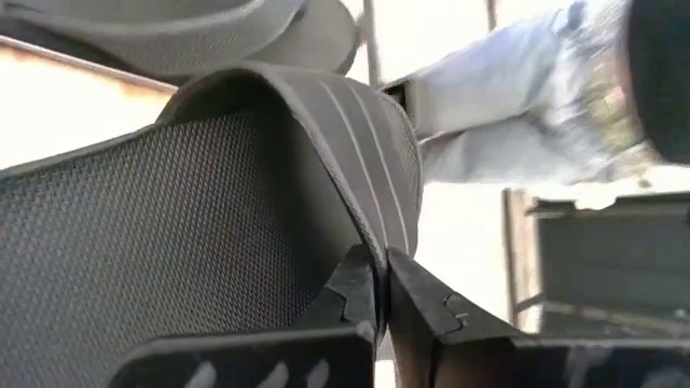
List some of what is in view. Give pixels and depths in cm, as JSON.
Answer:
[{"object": "ribbed strap", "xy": [356, 152], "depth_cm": 10.5}]

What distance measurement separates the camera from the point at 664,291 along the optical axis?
1.66m

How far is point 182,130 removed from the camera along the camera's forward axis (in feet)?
0.38

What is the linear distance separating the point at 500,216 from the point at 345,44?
73.27 inches

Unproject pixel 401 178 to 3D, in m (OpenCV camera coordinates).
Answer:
(0.021, -0.008, 0.138)

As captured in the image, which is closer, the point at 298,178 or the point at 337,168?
the point at 337,168

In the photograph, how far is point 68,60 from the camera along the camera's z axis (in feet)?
0.56

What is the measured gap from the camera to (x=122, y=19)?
181 mm

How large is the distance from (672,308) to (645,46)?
1807 mm

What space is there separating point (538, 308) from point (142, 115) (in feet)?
7.75

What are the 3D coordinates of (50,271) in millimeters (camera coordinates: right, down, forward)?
(-88, 21, 102)

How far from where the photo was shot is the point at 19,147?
0.566 feet

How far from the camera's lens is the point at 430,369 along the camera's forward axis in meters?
0.06

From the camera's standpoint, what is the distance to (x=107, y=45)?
0.553ft

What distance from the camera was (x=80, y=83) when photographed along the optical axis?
0.18 m

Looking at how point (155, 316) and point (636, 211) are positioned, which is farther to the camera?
point (636, 211)

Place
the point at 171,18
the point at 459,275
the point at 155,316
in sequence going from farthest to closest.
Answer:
the point at 459,275 → the point at 171,18 → the point at 155,316

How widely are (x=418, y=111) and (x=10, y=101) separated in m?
0.24
